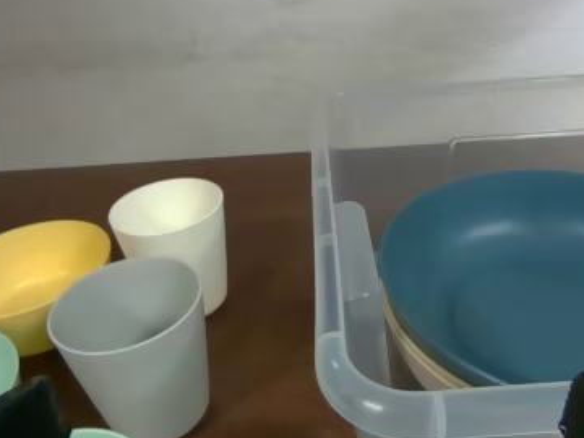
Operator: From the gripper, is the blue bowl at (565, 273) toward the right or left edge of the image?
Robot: right
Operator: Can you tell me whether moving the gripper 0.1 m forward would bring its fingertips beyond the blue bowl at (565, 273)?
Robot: Nope.
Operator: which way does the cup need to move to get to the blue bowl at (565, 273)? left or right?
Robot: right
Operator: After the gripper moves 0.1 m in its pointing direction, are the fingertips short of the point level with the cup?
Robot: Yep.
